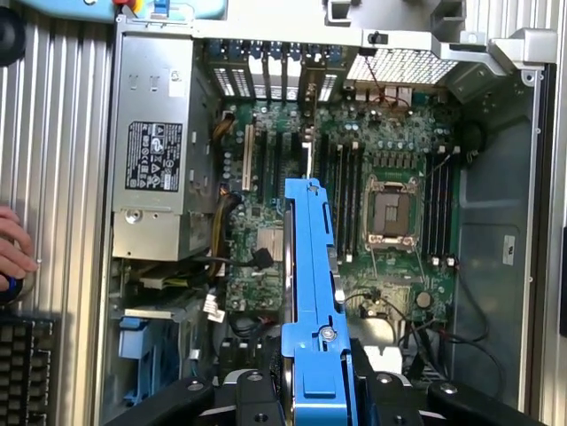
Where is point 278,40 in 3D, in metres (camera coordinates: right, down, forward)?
(-0.004, -0.163, 0.321)

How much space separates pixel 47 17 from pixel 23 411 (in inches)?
21.41

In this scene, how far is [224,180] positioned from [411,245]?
0.872 ft

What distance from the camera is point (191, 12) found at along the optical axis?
13.64 inches

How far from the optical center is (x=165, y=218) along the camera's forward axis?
327mm

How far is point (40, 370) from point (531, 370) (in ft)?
1.886

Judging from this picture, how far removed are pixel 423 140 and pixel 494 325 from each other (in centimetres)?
24.5

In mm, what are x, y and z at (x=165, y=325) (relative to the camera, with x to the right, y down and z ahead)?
(-135, 124, 399)

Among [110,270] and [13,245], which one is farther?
[13,245]

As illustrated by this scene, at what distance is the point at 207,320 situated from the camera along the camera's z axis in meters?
0.418

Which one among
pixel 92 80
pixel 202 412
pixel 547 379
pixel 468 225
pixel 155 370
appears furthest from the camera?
pixel 92 80

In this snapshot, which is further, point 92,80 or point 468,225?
point 92,80

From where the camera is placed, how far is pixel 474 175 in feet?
1.455

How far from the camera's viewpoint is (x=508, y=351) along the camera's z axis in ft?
1.140

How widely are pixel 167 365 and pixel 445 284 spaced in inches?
14.85

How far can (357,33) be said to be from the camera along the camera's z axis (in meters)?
0.320

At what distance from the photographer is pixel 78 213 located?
0.497 m

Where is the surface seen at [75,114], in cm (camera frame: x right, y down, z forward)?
(-29.9, -14.8, 49.9)

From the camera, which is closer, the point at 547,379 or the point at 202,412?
the point at 202,412

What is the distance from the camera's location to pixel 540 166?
1.056ft

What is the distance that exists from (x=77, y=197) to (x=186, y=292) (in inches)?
8.85

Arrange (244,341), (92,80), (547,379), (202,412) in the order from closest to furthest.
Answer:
(202,412) < (547,379) < (244,341) < (92,80)

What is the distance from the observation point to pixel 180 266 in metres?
0.455
